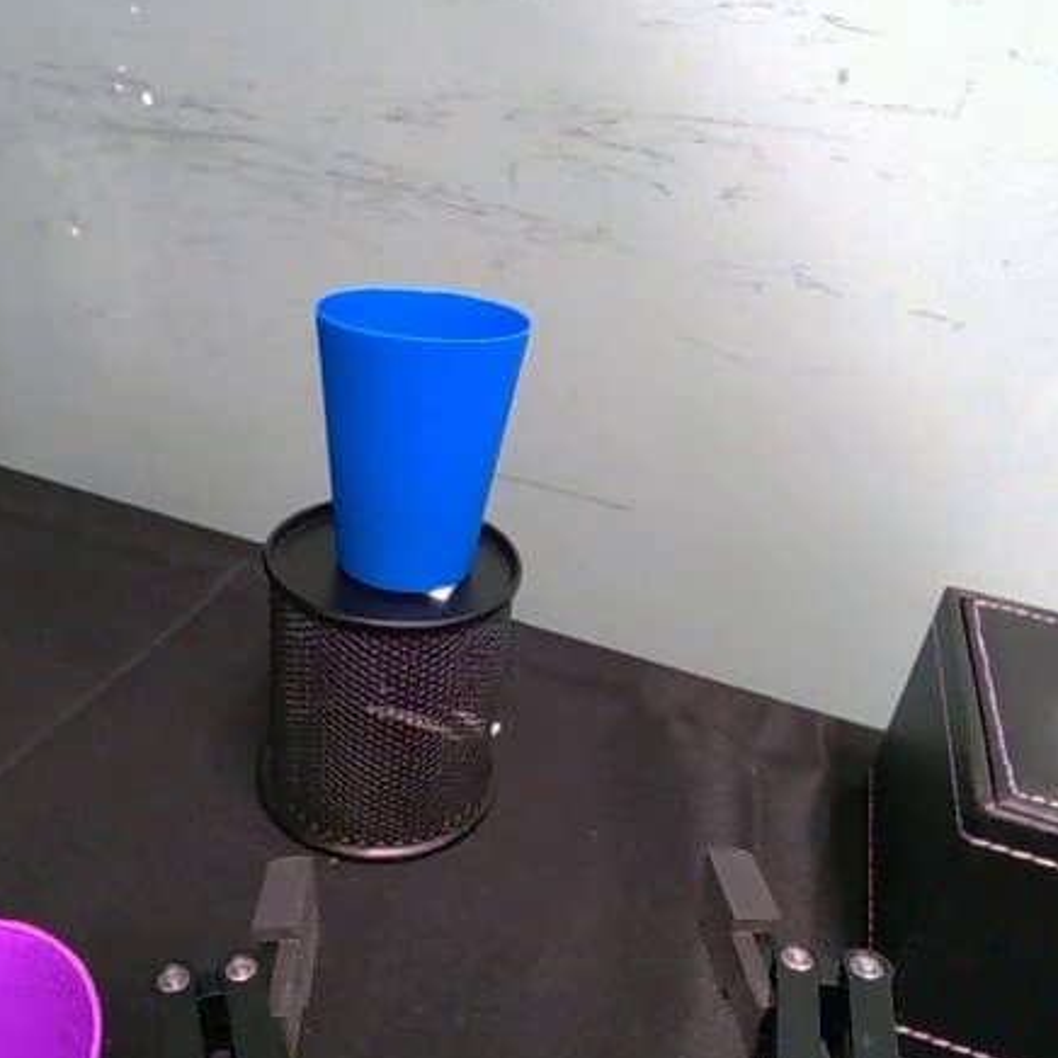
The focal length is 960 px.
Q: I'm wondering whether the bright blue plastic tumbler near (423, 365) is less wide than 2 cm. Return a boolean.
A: false
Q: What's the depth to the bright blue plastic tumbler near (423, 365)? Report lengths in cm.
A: ~25.0 cm
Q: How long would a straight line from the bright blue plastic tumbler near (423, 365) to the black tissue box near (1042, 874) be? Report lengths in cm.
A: ~19.9 cm
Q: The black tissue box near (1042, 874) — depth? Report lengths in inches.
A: ~9.1 in
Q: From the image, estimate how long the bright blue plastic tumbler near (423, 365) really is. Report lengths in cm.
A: ~9.5 cm
